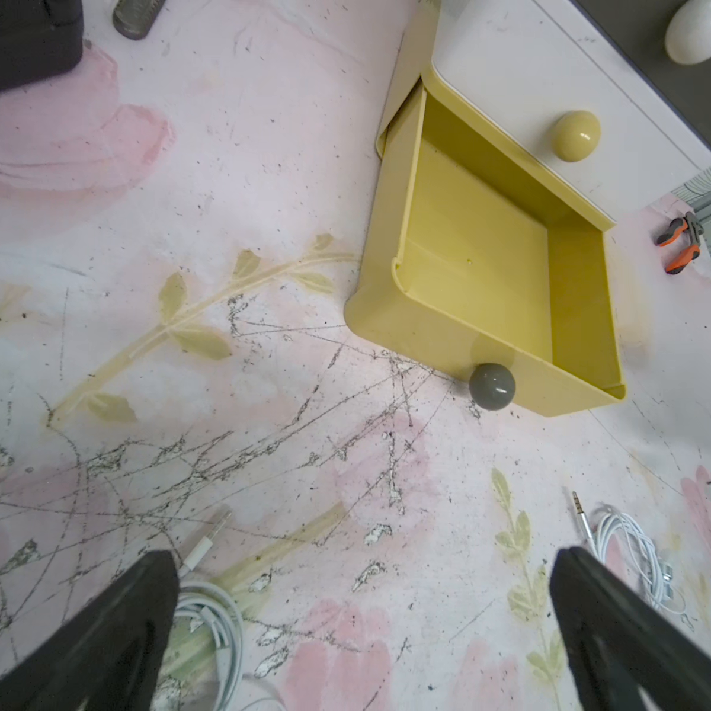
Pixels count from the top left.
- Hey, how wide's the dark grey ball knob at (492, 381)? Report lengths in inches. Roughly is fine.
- 1 in
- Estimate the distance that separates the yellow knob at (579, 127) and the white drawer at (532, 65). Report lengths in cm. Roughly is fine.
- 5 cm
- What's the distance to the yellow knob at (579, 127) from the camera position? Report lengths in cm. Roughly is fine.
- 25 cm
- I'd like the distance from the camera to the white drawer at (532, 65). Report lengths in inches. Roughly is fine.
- 10 in
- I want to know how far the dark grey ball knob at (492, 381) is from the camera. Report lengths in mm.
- 250 mm
